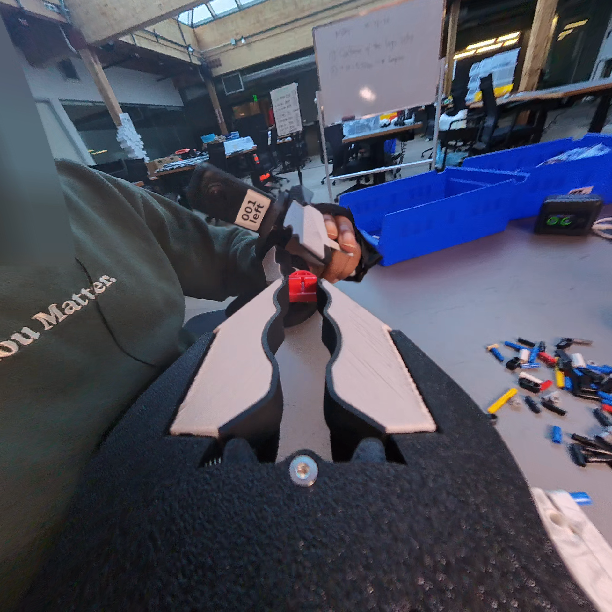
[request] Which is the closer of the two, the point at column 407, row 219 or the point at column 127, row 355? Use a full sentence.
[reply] In this photo, of the point at column 407, row 219 and the point at column 127, row 355, the one closer to the camera is the point at column 127, row 355.
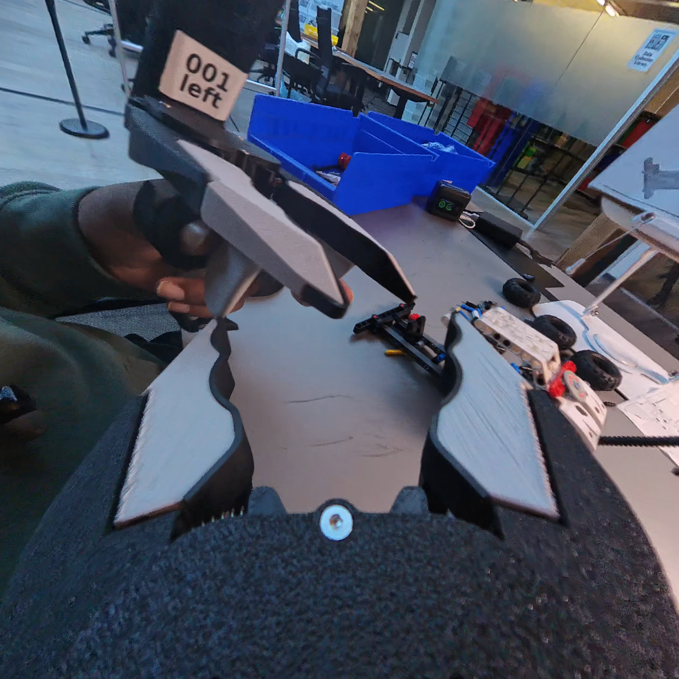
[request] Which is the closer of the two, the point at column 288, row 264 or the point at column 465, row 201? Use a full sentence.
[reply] In this photo, of the point at column 288, row 264 and the point at column 465, row 201, the one closer to the camera is the point at column 288, row 264.
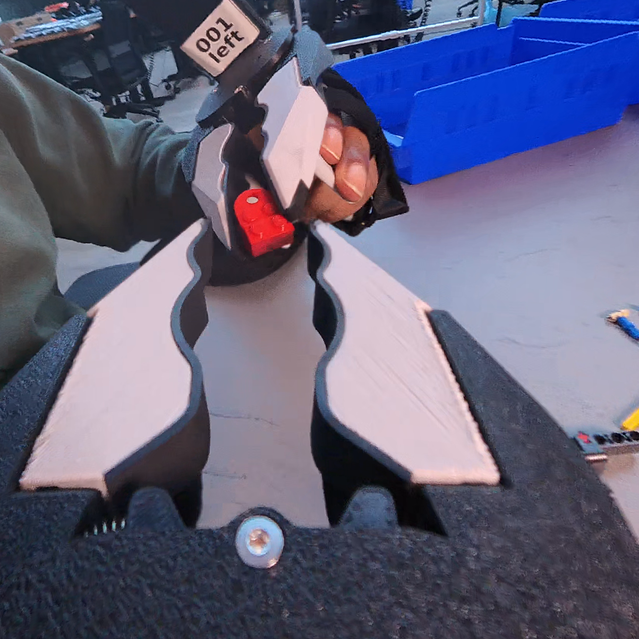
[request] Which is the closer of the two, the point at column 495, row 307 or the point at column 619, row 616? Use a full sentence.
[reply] In this photo, of the point at column 495, row 307 and the point at column 619, row 616, the one closer to the camera is the point at column 619, row 616.
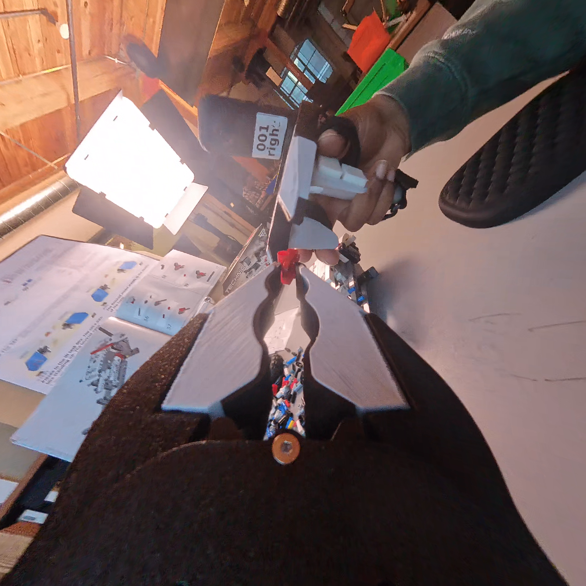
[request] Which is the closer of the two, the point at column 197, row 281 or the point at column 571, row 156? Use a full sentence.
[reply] In this photo, of the point at column 197, row 281 and the point at column 571, row 156, the one closer to the camera is the point at column 571, row 156.
